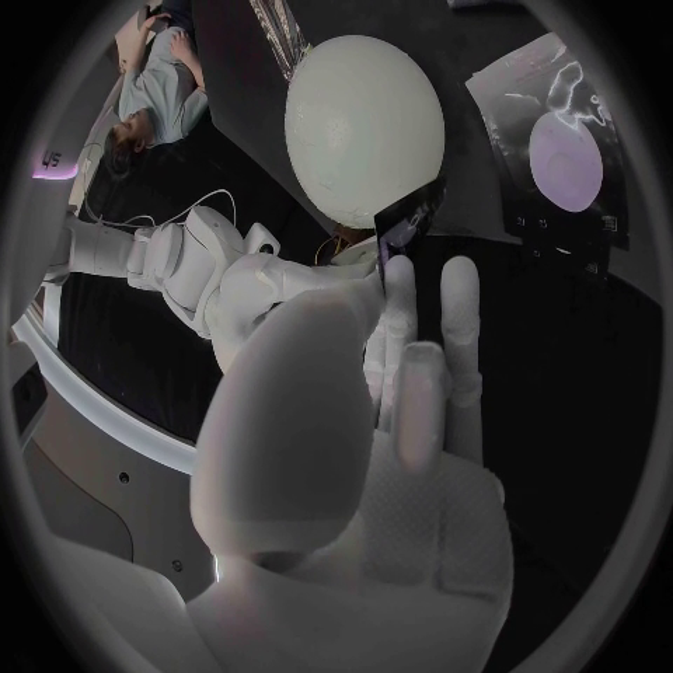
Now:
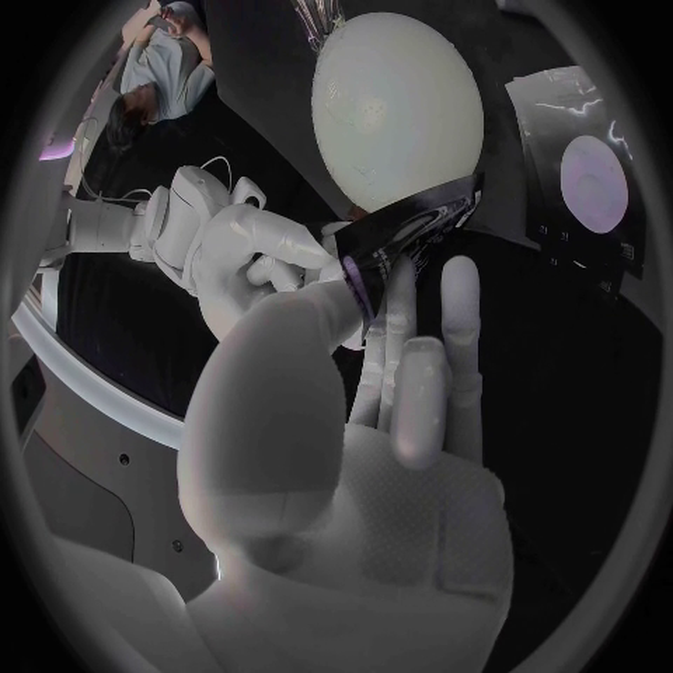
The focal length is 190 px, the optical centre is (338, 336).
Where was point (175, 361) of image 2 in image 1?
[176, 382]
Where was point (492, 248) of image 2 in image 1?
[474, 250]
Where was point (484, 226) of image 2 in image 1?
[464, 229]
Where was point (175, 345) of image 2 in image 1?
[176, 367]
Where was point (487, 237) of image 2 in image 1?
[468, 240]
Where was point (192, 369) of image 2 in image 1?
[192, 390]
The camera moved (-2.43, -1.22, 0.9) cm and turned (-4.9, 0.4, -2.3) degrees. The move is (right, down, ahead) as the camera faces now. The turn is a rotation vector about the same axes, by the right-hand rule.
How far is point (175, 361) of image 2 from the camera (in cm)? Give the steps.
In image 1: (176, 382)
Lens distortion: too large to triangulate
Depth ~ 103.2 cm
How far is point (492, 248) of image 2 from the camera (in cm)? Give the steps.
In image 1: (474, 250)
Lens distortion: too large to triangulate
Depth ~ 23.9 cm
